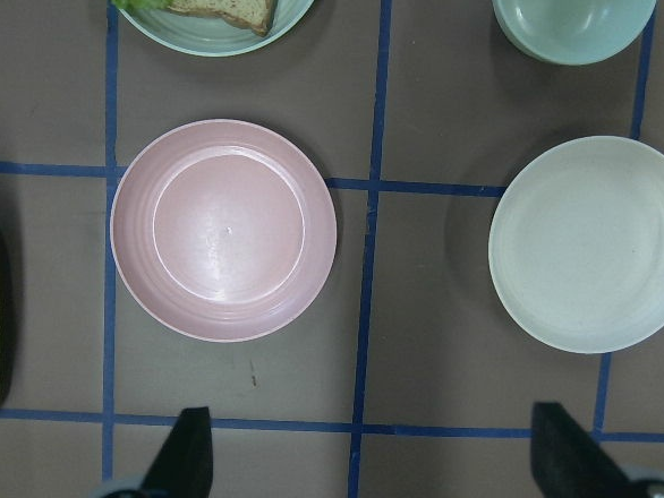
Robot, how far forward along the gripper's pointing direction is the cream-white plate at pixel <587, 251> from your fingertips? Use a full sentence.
The fingertips would come level with the cream-white plate at pixel <587, 251> after a forward move of 0.345 m.
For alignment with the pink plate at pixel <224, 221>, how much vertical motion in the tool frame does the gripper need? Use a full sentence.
The gripper's vertical error to the pink plate at pixel <224, 221>, expressed in its own frame, is 0.026 m up.
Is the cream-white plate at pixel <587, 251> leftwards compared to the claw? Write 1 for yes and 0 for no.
0
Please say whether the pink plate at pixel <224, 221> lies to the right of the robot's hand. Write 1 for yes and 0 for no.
0
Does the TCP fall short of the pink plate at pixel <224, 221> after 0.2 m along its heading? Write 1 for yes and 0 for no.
1
